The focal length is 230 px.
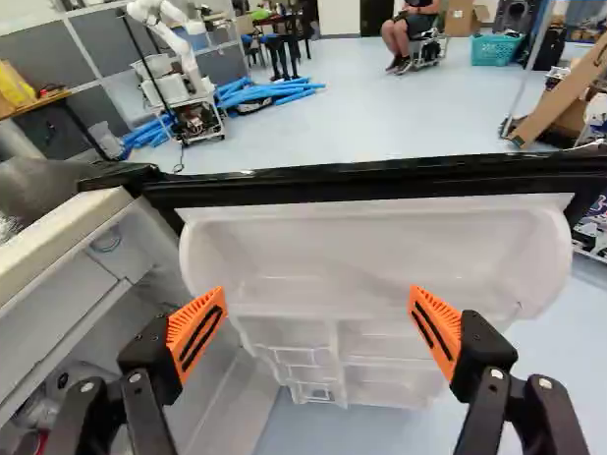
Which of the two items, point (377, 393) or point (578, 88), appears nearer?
point (377, 393)

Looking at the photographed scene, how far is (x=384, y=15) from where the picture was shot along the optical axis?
551.6 cm

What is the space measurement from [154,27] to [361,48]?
16.349 ft

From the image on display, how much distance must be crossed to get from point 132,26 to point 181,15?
20.85 inches

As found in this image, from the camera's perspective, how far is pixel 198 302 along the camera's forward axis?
154mm

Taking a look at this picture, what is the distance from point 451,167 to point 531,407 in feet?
0.576

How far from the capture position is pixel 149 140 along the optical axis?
9.091ft

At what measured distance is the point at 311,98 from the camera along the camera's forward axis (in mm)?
3244

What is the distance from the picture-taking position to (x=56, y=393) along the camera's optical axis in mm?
357

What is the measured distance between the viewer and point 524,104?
83.30 inches

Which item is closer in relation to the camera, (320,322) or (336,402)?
(320,322)

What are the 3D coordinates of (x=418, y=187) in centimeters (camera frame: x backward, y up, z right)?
(-21.2, 3.7, 10.7)

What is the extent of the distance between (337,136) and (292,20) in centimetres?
412.1

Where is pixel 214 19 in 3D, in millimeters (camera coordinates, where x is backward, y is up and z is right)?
(-2205, 1859, -790)

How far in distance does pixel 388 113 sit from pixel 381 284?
266.2cm

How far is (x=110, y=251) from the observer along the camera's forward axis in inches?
13.66

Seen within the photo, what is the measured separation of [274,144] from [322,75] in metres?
2.663

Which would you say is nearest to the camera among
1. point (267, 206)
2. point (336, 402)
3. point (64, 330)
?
point (267, 206)

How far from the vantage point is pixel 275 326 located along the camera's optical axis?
0.376m

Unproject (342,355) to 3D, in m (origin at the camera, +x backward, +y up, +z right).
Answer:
(-0.402, -0.229, 0.070)

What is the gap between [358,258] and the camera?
288 mm

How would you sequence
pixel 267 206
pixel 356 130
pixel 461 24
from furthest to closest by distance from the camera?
pixel 461 24 > pixel 356 130 > pixel 267 206
